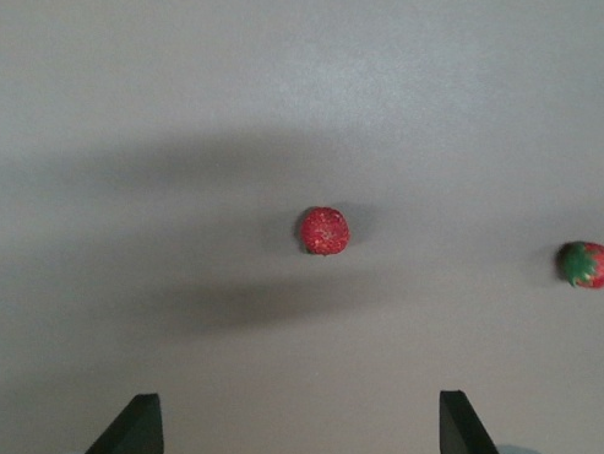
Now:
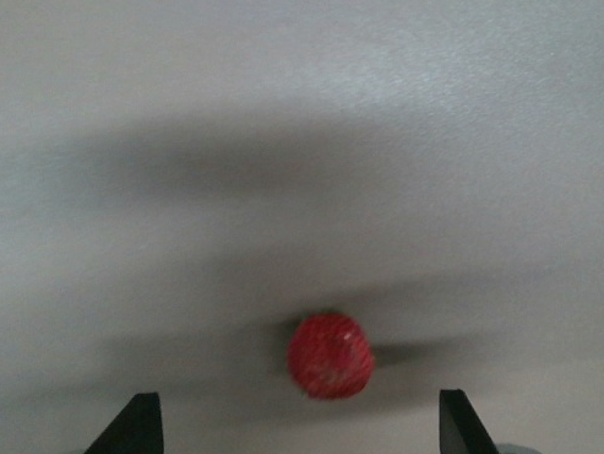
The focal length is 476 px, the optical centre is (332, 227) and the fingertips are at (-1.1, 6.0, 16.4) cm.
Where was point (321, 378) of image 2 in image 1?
[321, 237]
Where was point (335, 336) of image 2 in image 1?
[330, 216]
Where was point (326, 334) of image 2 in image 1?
[325, 214]
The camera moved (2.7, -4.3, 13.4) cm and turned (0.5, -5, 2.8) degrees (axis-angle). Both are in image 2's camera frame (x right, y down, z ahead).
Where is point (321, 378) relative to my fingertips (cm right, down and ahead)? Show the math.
Same point in image 1: (321, 237)
Lens distortion: small
Without the rotation = (321, 237) rotated by (-0.5, 5, -2.8) degrees = (363, 241)
Shift in y = 241 − 378 = -137 px
Pixels from centre = 241 − 227 = 14 px
Depth = (focal length × move down − pixels from centre × move ahead) / shift = (476 × (-4.3) − 14 × 13.4) / (-137) = (-2046.8 − 187.6) / (-137) = -2234.4 / (-137) = 16.3 cm
Right of the camera = (x − centre x) × depth / focal length = (321 − 332) × 16.3 / 476 = -0.4 cm
Down from the camera = (y − centre y) × depth / focal length = (378 − 227) × 16.3 / 476 = 5.2 cm
Offset = (right, down, depth) − fingertips = (-0.4, 5.2, 16.3) − (-1.1, 6.0, 16.4) = (0.7, -0.8, -0.1) cm
Would the fingertips close on that exact spot? yes
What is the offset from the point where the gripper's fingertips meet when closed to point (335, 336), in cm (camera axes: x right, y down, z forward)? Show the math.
Same point in image 1: (330, 216)
Lens distortion: small
Without the rotation = (330, 216) rotated by (-0.5, 5, -2.8) degrees = (371, 219)
Shift in y = 219 − 336 = -117 px
Pixels from centre = 219 − 227 = -8 px
Depth = (focal length × move down − pixels from centre × move ahead) / shift = (476 × (-4.3) − (-8) × 13.4) / (-117) = (-2046.8 − (-107.2)) / (-117) = -1939.6 / (-117) = 16.6 cm
Right of the camera = (x − centre x) × depth / focal length = (335 − 332) × 16.6 / 476 = 0.1 cm
Down from the camera = (y − centre y) × depth / focal length = (336 − 227) × 16.6 / 476 = 3.8 cm
Offset = (right, down, depth) − fingertips = (0.1, 3.8, 16.6) − (-1.1, 6.0, 16.4) = (1.2, -2.2, 0.2) cm
Would the fingertips close on that exact spot? no
